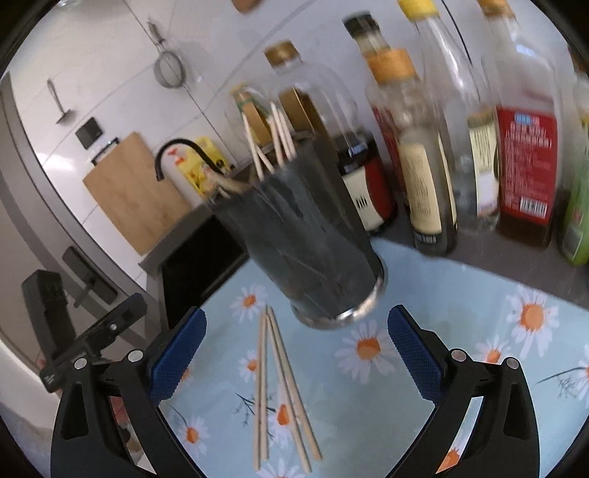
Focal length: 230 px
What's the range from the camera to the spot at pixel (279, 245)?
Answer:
approximately 15.8 cm
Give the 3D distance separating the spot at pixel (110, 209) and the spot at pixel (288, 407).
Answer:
approximately 77.8 cm
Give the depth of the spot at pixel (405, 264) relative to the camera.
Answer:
approximately 22.6 cm
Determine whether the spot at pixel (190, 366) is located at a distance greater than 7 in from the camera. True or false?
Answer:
true
